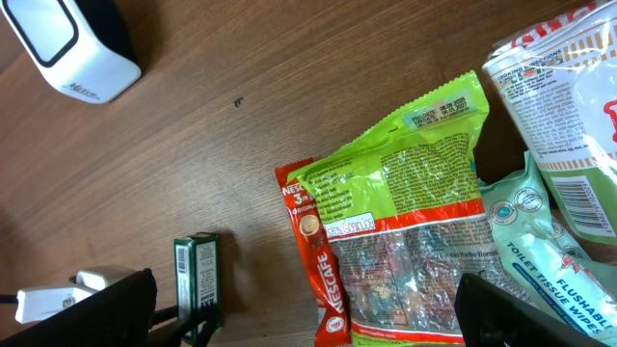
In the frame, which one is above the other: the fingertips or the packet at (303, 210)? In the frame, the packet at (303, 210) is above the fingertips.
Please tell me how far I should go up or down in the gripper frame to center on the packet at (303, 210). Shift 62 mm down.
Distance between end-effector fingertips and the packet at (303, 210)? It's 159 mm.
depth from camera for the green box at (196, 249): Around 277 mm.
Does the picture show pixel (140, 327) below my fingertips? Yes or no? Yes.
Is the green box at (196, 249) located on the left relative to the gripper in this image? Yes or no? yes
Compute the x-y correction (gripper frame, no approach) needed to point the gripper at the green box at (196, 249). Shift 98 mm left and 105 mm down.
